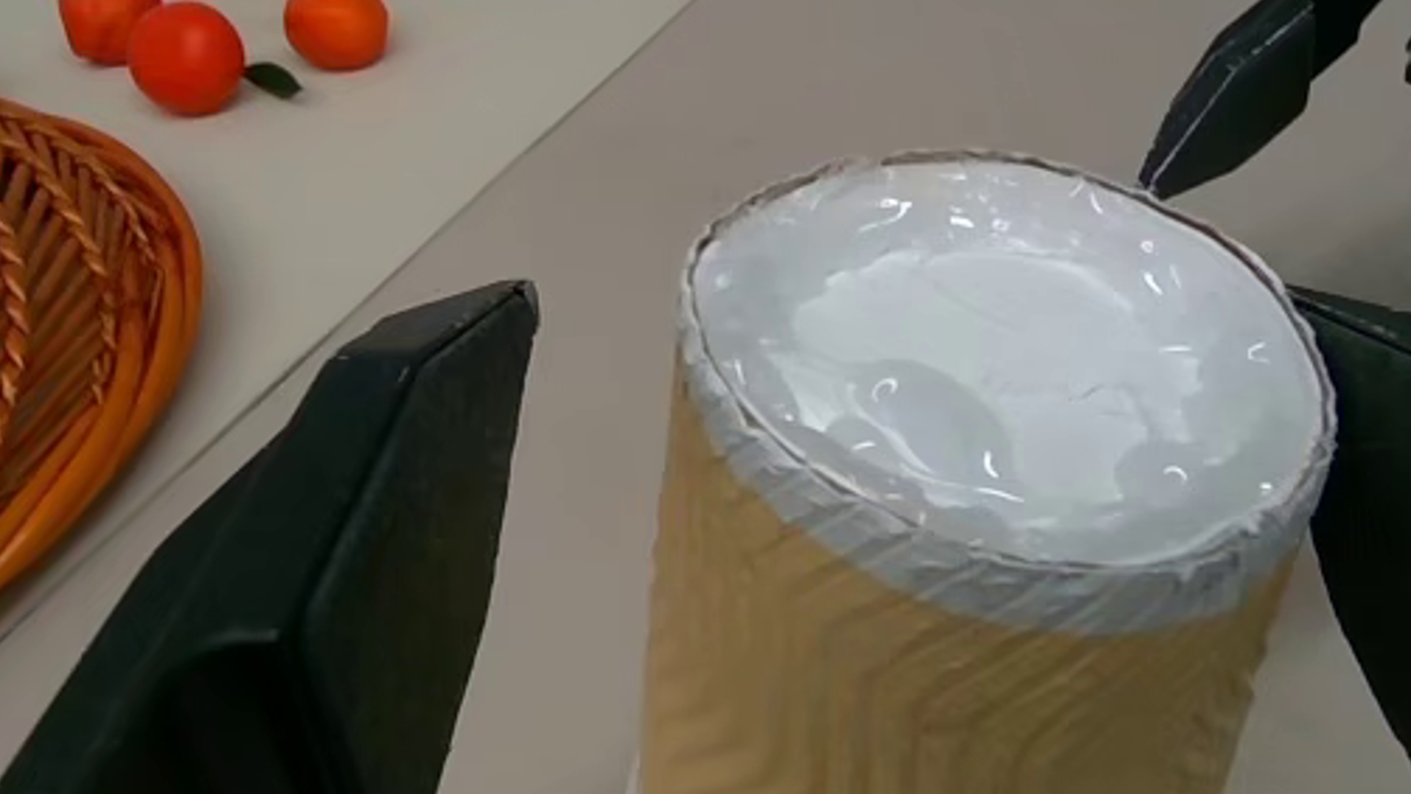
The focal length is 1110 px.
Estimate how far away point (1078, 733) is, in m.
0.081
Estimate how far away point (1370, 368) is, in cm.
8.4
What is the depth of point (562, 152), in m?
0.405
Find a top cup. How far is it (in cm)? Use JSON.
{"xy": [983, 531], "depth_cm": 7.4}
